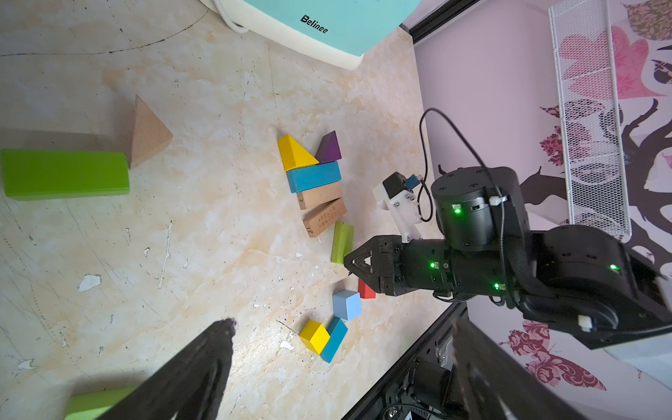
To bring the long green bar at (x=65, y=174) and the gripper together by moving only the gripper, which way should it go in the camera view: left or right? left
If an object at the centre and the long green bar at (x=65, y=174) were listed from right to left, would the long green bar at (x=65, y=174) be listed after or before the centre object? after
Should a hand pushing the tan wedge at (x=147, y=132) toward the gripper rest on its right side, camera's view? no
